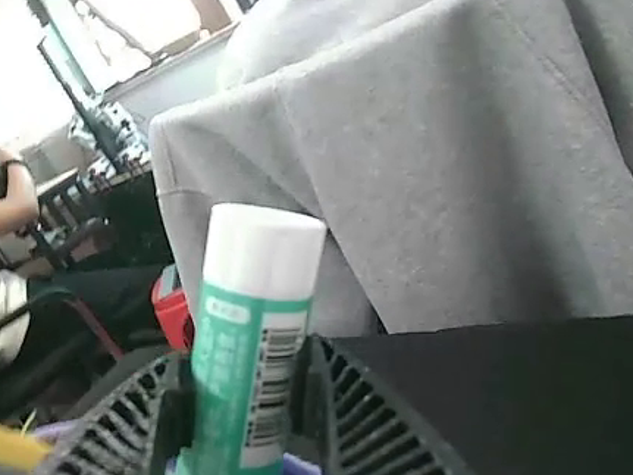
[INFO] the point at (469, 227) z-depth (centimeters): 50.8
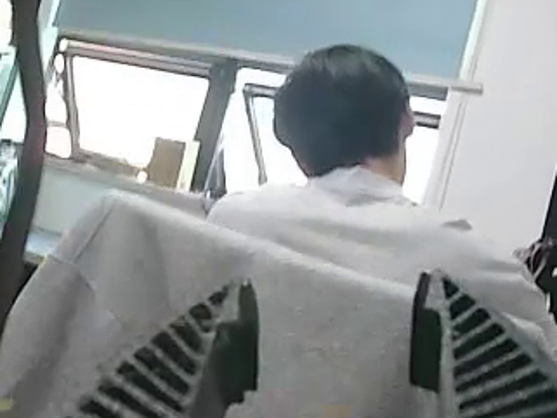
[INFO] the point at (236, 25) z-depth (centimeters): 236.8
